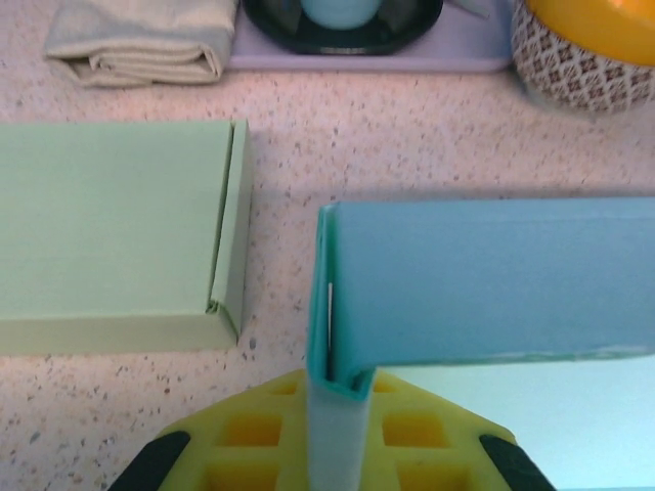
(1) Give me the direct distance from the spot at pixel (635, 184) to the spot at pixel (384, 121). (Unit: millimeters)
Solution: They're about 154 mm apart.
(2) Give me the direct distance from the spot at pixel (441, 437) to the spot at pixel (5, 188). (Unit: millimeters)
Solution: They're about 205 mm apart.
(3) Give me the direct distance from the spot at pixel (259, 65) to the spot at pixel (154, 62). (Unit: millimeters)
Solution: They're about 67 mm apart.
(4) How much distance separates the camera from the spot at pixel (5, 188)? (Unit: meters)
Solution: It's about 0.176 m away.
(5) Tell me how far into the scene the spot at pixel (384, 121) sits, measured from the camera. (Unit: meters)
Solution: About 0.257 m.
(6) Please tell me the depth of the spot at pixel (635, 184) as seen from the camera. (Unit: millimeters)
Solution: Roughly 234 mm from the viewpoint.
